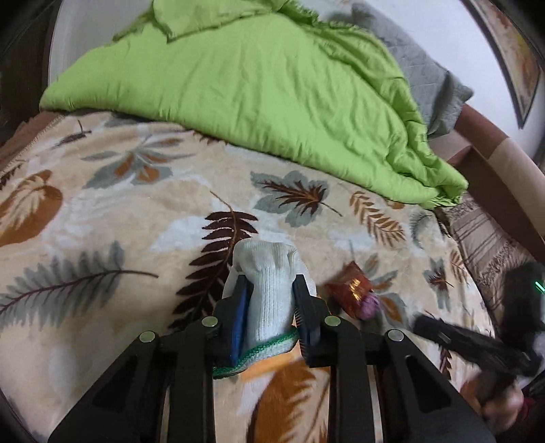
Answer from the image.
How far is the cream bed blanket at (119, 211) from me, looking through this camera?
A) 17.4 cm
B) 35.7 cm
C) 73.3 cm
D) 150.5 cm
A) 17.4 cm
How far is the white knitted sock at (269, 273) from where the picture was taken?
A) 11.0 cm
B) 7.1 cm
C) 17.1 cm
A) 11.0 cm
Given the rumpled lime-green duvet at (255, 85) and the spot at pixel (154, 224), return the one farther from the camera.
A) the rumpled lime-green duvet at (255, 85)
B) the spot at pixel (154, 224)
A) the rumpled lime-green duvet at (255, 85)
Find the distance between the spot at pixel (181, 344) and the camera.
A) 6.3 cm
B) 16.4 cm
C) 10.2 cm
A) 6.3 cm
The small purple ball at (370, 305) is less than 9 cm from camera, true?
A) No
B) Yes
A) No
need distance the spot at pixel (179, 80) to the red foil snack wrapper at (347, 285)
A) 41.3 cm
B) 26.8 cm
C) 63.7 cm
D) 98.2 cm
A) 41.3 cm
